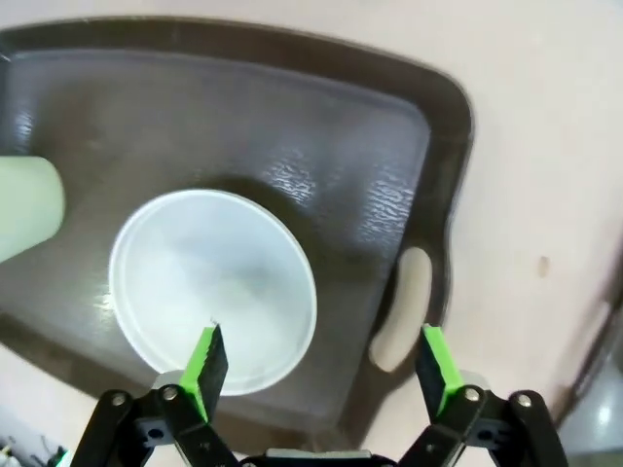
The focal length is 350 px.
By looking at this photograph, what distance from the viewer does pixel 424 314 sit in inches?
7.82

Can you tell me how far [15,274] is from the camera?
0.785 feet

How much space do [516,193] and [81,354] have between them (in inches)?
14.44

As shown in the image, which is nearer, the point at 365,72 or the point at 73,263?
the point at 365,72

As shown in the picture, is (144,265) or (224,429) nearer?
(144,265)

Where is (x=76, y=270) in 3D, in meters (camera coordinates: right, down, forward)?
(-0.187, 0.023, 0.232)

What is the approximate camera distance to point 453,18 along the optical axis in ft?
0.604

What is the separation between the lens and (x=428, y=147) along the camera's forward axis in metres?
0.202

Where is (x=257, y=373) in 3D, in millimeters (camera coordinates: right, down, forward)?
(-34, 77, 195)

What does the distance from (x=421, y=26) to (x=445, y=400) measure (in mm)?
207

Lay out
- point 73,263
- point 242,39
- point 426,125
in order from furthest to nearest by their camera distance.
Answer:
1. point 73,263
2. point 426,125
3. point 242,39

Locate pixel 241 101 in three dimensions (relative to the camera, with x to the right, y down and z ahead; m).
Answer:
(-0.045, -0.085, 0.201)

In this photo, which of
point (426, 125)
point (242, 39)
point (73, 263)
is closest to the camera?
point (242, 39)

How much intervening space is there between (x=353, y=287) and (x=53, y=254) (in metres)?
0.237

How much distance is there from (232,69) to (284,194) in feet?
0.280

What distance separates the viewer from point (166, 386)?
9.7cm

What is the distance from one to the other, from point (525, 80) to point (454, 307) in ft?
0.540

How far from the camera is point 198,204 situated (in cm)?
18.3

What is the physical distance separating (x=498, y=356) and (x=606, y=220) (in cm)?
13.8

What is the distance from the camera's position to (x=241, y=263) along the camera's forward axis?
0.702ft

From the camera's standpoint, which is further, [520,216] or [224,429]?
[224,429]

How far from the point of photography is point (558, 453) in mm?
64

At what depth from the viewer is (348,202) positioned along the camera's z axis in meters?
0.212
